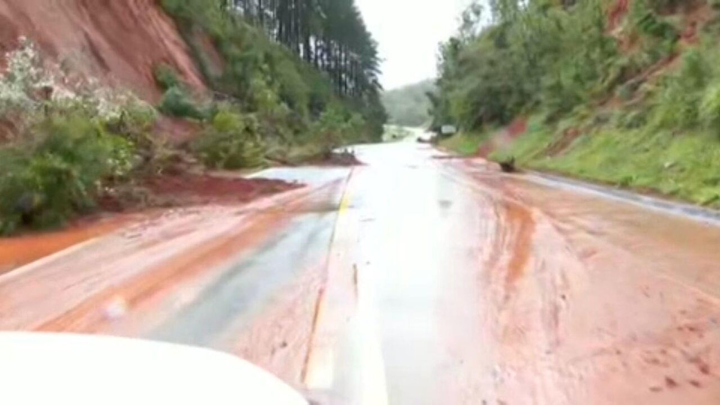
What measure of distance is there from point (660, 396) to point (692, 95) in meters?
18.9

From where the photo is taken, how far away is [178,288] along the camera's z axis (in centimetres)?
855

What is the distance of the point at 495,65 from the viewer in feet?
168

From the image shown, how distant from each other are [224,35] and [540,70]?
2121cm

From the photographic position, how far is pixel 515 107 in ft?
163

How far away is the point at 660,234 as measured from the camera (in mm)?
12484

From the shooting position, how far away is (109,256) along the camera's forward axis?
10.9m

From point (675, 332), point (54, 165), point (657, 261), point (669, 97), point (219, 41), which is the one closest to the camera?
point (675, 332)

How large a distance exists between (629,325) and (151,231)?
8.61 meters

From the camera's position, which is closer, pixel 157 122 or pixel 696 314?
pixel 696 314

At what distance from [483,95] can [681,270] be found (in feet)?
147

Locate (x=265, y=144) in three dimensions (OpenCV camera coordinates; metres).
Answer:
(-4.29, -2.64, 39.25)

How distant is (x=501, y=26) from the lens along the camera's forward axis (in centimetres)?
5953

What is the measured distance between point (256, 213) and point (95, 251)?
16.7 ft

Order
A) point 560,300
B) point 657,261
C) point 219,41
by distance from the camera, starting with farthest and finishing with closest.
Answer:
point 219,41, point 657,261, point 560,300

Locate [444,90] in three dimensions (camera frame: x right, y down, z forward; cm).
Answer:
(752, -989, 7662)

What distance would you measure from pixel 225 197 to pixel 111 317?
12.2m

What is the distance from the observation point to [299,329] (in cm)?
681

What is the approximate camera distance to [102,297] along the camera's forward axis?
817 centimetres

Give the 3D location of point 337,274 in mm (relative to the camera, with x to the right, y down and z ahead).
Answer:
(-244, 781, 9375)

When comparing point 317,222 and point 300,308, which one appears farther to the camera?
point 317,222

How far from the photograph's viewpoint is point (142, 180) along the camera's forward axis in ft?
63.7

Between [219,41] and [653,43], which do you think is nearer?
[653,43]
